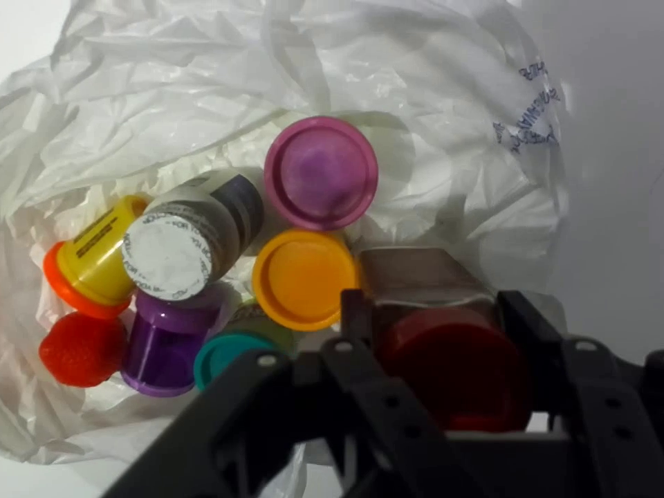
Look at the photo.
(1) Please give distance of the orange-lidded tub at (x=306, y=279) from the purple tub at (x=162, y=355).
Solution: 10.1 cm
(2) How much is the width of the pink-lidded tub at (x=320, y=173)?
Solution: 5.0 cm
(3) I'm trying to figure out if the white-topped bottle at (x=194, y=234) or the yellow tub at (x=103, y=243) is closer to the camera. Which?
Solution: the white-topped bottle
